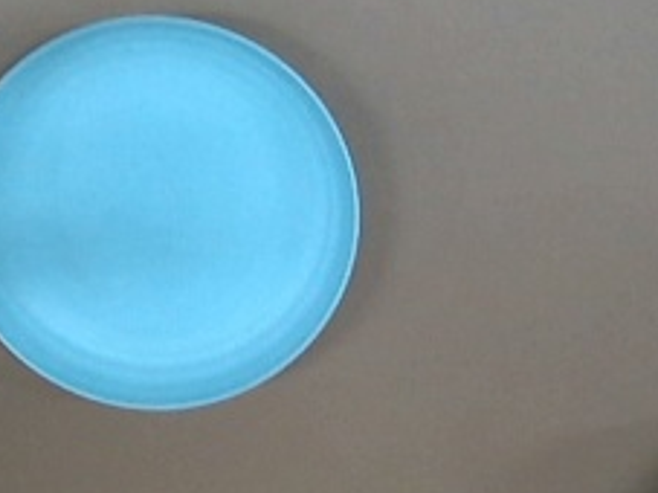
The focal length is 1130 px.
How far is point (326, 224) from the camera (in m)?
0.567
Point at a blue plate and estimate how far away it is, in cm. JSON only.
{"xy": [157, 195], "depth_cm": 56.6}
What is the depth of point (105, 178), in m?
0.564
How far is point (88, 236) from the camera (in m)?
0.571
